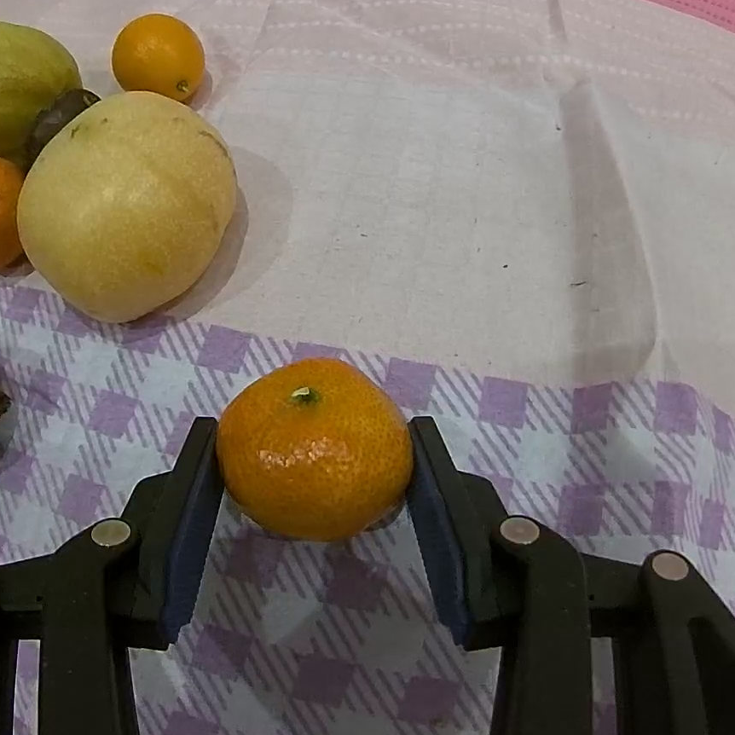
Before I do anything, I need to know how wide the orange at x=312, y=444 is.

I'd estimate 38 millimetres.

